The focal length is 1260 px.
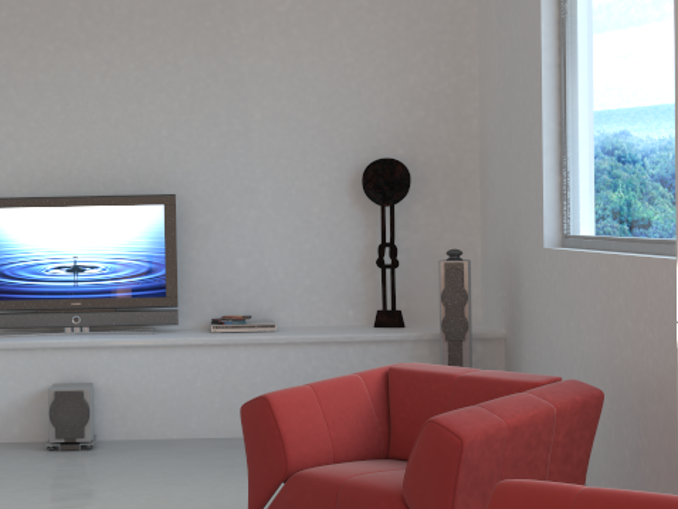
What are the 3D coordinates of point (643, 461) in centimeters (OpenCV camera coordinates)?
(135, 93, 584)

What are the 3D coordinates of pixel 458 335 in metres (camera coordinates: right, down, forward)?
(0.72, 0.49, 7.81)

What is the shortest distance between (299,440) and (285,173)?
371cm

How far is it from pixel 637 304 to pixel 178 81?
151 inches

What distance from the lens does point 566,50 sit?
23.7ft

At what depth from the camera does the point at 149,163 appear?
8.49 meters

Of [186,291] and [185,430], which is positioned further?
[186,291]

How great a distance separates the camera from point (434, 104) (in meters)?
8.72

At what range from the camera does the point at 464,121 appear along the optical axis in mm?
8748

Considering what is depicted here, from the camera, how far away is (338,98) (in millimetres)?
8638

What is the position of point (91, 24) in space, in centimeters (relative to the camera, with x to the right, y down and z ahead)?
(-167, -156, 840)

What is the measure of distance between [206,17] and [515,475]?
4721 mm

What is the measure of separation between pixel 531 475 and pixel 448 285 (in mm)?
3039

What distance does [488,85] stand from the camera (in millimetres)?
8474

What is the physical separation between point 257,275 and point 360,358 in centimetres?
100

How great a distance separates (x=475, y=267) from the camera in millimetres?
8787

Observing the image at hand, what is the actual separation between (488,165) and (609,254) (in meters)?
2.38

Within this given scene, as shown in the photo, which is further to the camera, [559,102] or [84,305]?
[84,305]

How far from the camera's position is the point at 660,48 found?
232 inches

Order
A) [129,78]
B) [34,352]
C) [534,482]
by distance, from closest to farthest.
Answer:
1. [534,482]
2. [34,352]
3. [129,78]

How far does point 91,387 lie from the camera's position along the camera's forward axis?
7.63 metres

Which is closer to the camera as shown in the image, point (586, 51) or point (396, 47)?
point (586, 51)

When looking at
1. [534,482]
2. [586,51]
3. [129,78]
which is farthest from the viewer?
[129,78]
